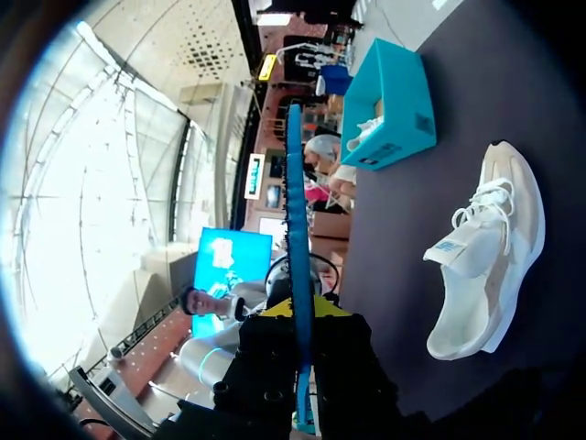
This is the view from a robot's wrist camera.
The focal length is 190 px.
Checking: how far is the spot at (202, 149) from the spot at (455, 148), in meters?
6.939
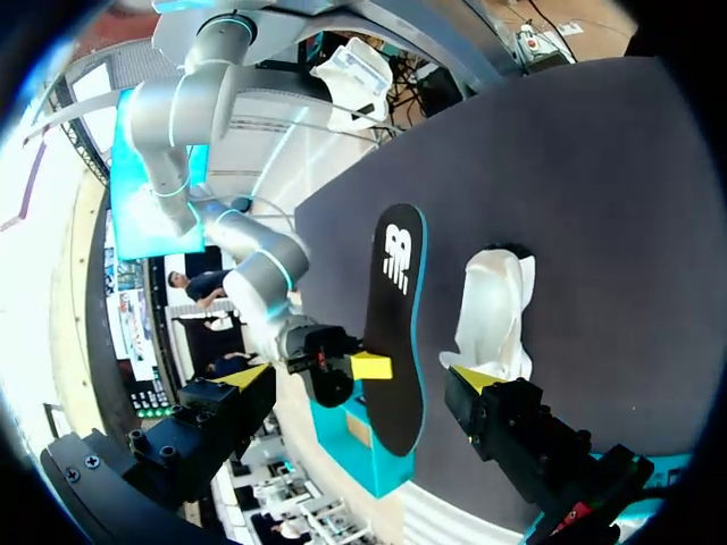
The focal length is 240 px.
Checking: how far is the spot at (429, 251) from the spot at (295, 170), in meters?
3.081
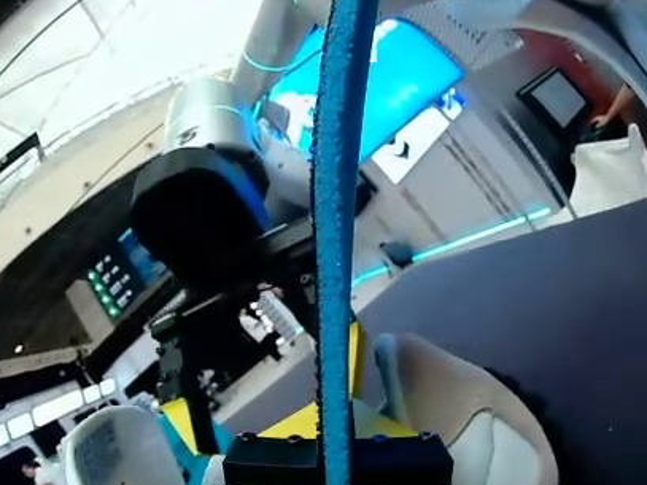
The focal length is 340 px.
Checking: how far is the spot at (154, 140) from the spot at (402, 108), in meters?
5.428
